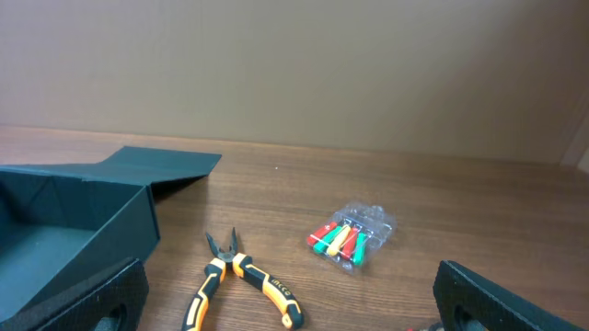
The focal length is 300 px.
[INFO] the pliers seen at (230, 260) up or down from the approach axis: down
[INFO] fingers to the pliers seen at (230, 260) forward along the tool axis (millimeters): 176
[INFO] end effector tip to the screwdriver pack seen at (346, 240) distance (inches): 10.8
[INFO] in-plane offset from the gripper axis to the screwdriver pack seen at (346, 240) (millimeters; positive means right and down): (64, 158)
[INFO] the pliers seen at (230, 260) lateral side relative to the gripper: left
